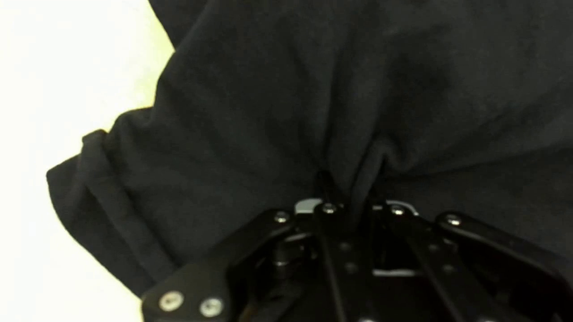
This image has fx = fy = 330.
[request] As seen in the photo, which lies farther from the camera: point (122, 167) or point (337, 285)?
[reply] Point (122, 167).
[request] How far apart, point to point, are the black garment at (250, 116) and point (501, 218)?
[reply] 13 centimetres.
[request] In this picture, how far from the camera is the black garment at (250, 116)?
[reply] 16 centimetres.
